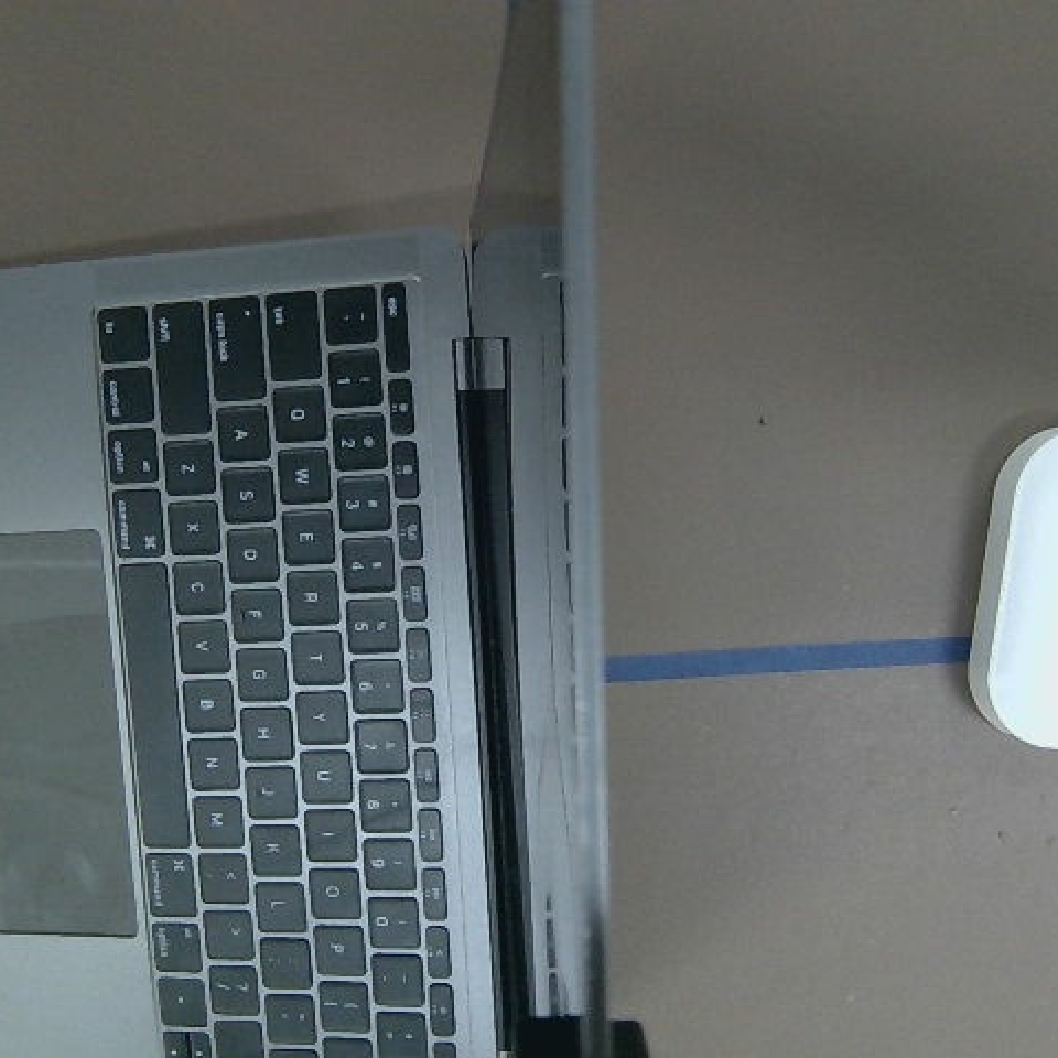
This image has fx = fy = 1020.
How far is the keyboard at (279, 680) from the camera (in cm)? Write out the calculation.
True size ~ 10.7 cm
Endpoints: (128, 695), (433, 666)
Size in pixels = sqrt((433 - 128)**2 + (695 - 666)**2) = 306 px
Distance from the camera = focal length * true size / size in pixels = 1020 * 10.7 / 306 = 35.7 cm
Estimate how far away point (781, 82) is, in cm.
36.5
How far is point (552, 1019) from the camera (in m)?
0.15
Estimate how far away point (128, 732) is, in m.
0.36
